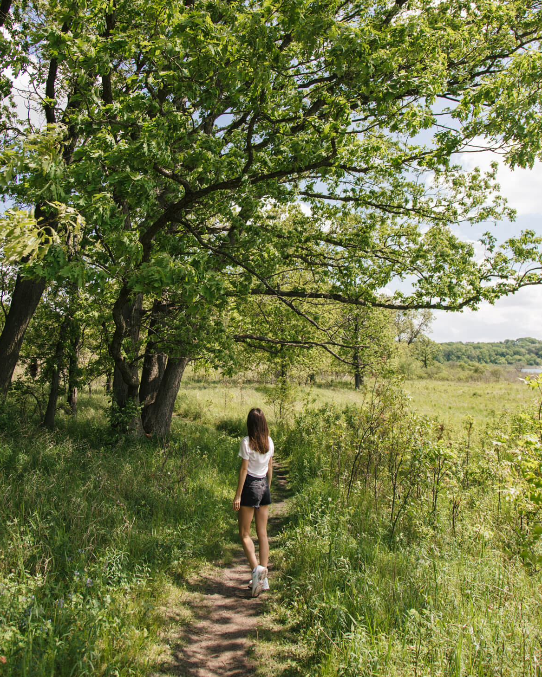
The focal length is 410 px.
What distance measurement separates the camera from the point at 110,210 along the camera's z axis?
4.76 meters

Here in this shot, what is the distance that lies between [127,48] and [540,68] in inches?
211

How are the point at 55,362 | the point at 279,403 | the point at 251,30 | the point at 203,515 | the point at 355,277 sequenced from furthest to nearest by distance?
the point at 279,403
the point at 55,362
the point at 355,277
the point at 203,515
the point at 251,30

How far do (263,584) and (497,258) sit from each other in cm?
770

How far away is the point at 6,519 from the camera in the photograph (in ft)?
15.1

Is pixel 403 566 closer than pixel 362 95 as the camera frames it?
Yes

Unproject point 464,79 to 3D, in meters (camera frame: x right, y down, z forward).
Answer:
(3.84, -5.15, 7.99)

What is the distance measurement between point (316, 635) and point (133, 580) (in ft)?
6.26

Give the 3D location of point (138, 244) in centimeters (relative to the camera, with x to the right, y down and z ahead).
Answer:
(-165, -117, 498)

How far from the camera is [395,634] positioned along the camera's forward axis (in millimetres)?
3471

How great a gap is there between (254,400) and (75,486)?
55.6 ft

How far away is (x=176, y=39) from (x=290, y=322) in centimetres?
802

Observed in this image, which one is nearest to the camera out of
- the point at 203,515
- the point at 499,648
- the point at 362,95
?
the point at 499,648

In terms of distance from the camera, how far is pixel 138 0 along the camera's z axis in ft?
20.9

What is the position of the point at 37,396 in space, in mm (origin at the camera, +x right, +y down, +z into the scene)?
(-6999, 1743, 12085)

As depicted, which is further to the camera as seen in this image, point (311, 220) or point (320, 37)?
point (311, 220)

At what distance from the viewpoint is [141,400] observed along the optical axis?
11.2m

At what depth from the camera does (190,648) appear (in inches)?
154

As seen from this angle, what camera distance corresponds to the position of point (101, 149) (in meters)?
5.26

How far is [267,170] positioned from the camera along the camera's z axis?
6.02 metres

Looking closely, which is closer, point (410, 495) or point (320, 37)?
point (320, 37)

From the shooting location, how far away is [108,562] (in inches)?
171

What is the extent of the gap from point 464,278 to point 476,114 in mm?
3965
